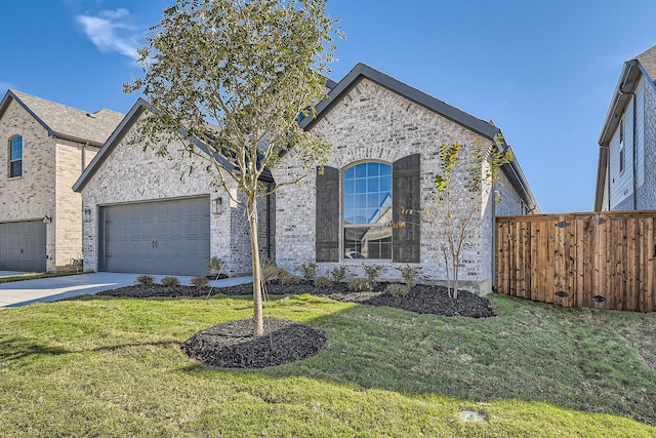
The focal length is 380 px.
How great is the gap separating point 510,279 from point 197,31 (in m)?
8.63

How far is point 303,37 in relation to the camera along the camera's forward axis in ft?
15.5

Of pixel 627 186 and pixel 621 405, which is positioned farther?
pixel 627 186

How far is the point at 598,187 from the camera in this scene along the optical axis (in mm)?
20688

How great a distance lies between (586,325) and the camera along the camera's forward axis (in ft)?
23.0

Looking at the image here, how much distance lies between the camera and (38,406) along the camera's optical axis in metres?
3.16

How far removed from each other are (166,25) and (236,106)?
123 cm

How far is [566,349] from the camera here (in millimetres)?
5262

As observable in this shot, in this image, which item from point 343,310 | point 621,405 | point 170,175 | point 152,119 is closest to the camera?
point 621,405

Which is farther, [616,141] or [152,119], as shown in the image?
[616,141]

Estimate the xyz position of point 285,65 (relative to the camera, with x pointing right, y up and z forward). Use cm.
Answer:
(-54, 195, 478)

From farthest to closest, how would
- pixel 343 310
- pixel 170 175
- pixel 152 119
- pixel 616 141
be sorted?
1. pixel 616 141
2. pixel 170 175
3. pixel 343 310
4. pixel 152 119

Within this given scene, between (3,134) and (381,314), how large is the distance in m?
19.6

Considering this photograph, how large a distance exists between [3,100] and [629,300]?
2344 centimetres

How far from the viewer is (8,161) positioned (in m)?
16.9

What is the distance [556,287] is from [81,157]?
17850 millimetres

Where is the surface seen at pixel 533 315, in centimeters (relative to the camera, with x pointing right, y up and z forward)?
(407, -191, 748)

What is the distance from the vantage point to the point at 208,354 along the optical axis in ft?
14.3

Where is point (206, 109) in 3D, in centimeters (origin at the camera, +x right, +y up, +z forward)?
(-161, 145, 500)

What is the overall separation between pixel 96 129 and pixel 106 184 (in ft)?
15.4

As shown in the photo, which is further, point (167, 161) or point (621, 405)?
point (167, 161)

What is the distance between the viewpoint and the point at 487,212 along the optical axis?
29.9 ft

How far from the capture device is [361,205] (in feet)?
32.4
